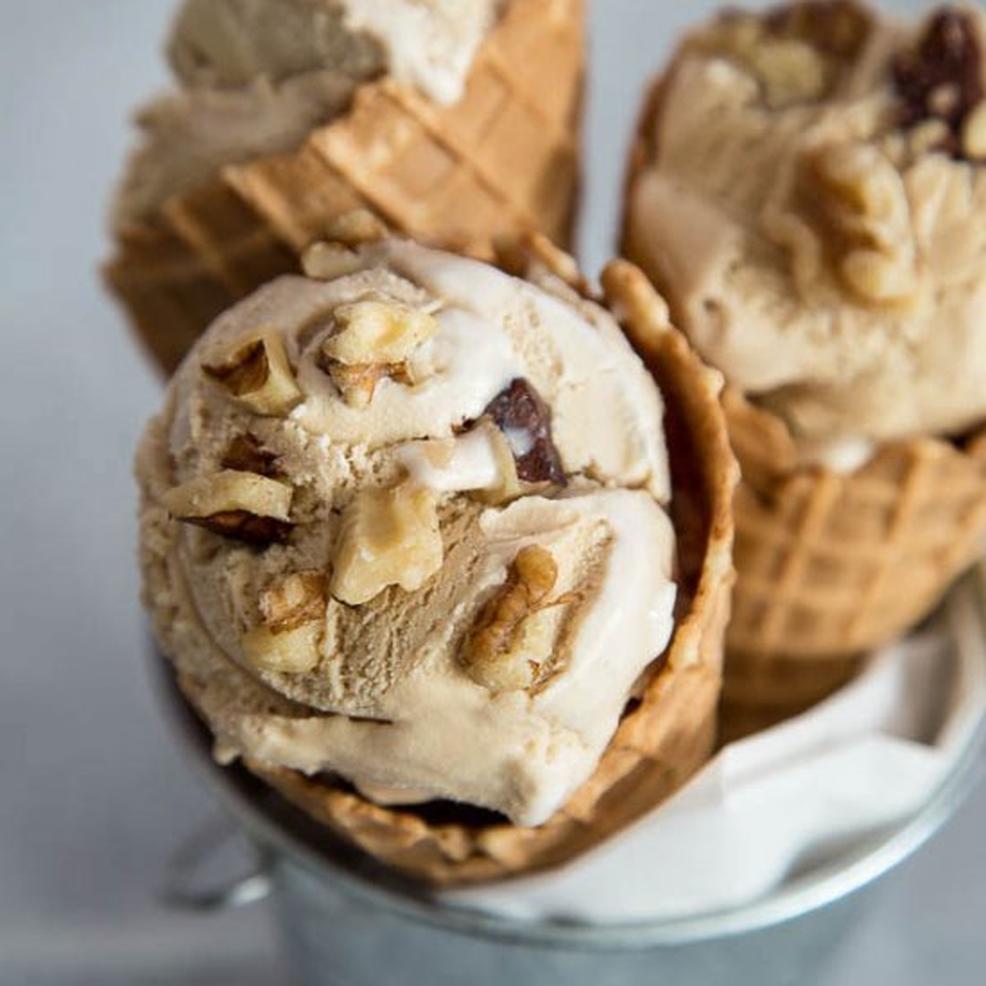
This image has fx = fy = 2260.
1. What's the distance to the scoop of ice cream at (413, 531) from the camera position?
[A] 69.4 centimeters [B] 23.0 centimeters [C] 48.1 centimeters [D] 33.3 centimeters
B
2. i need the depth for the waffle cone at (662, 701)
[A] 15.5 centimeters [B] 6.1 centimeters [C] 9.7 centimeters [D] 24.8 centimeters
D
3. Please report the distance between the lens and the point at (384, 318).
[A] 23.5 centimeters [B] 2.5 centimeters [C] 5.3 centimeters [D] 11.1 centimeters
A
